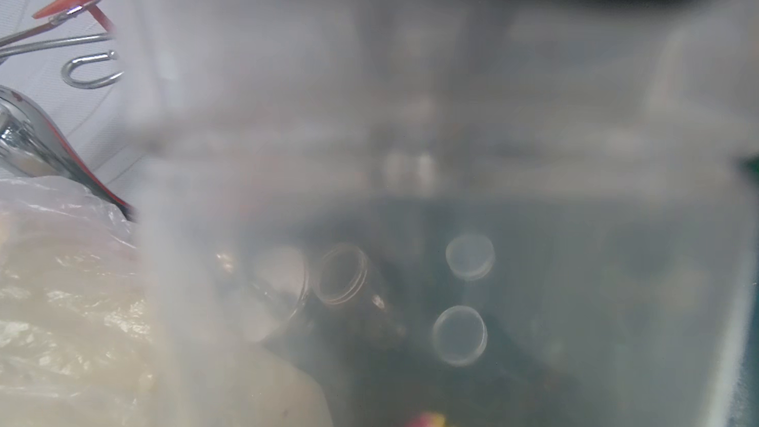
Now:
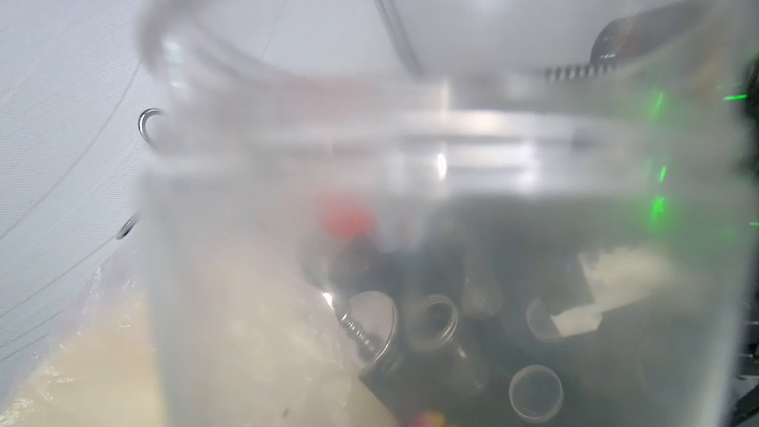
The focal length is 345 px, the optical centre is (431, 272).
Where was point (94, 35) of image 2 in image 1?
out of view
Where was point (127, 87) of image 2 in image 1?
out of view
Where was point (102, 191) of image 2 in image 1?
out of view
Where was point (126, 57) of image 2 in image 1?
out of view
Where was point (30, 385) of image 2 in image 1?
out of view
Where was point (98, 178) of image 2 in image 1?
out of view
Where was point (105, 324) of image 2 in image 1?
out of view
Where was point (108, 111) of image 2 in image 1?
out of view
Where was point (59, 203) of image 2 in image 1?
out of view
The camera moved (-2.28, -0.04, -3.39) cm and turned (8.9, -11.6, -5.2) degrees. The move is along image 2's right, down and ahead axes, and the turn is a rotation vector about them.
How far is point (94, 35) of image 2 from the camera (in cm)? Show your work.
In image 1: out of view, so can't triangulate
Depth ≈ 42.1 cm
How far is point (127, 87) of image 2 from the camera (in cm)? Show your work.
In image 1: out of view, so can't triangulate
Depth ≈ 45.0 cm
